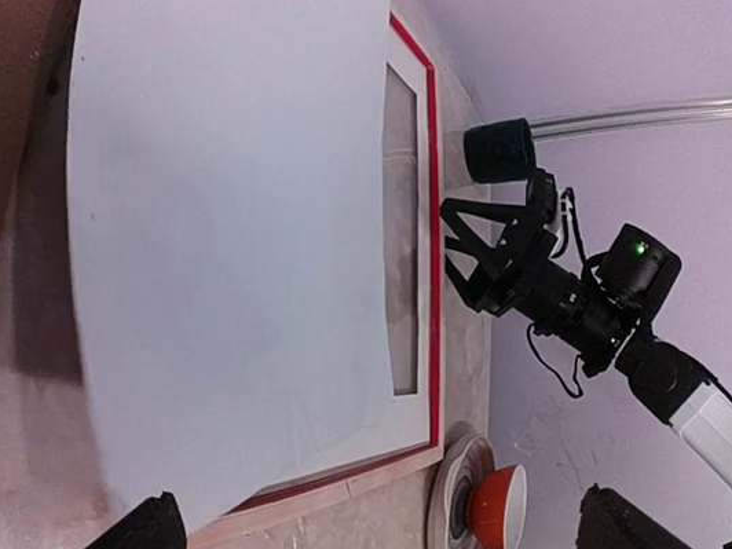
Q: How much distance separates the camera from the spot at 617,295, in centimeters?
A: 39.4 centimeters.
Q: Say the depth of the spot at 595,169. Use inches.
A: 29.7 inches.
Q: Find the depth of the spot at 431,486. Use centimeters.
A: 46.7 centimeters.
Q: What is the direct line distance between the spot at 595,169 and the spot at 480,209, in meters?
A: 0.479 meters.
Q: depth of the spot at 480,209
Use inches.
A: 15.7 inches.
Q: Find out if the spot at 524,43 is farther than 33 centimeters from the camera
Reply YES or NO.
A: YES.
